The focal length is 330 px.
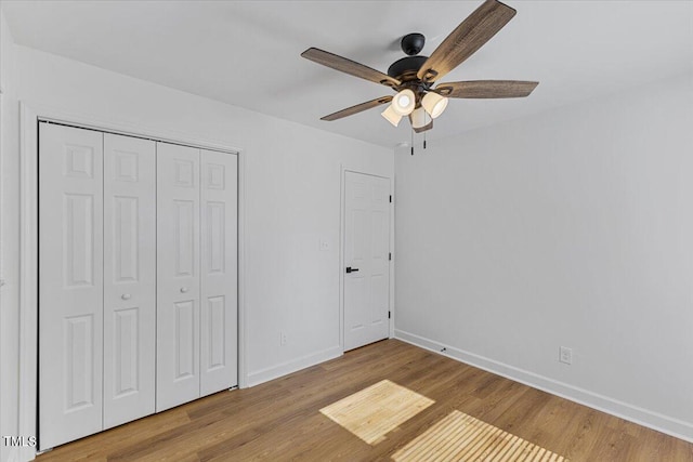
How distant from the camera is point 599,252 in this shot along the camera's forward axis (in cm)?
251

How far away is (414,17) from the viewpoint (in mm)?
1583

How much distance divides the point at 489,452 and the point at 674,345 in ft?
4.78

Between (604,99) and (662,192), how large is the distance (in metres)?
0.80

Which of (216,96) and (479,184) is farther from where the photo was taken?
(479,184)

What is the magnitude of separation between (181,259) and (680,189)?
11.6 ft

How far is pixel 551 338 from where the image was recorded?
2.76 metres

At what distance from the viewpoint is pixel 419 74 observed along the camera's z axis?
166 centimetres

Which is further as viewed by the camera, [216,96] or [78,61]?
[216,96]

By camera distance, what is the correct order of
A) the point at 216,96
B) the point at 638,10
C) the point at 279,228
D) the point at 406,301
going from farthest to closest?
the point at 406,301, the point at 279,228, the point at 216,96, the point at 638,10

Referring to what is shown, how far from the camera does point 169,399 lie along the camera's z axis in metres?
2.42

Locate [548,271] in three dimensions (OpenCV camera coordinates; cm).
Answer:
(173, 34, 279)

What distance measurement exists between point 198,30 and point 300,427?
2.52 m

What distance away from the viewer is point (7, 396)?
1701 mm

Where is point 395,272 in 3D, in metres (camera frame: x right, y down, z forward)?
(0.62, 0.51, 4.07)

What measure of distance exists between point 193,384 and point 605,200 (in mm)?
3468

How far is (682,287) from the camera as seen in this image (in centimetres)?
216

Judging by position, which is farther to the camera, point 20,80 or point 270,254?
point 270,254

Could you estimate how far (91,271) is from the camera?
212 centimetres

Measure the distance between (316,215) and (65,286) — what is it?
78.9 inches

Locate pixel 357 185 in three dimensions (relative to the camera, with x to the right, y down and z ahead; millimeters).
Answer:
(130, -518, 3713)

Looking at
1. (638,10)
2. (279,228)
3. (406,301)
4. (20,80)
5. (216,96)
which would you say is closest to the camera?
(638,10)

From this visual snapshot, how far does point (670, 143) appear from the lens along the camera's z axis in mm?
2213
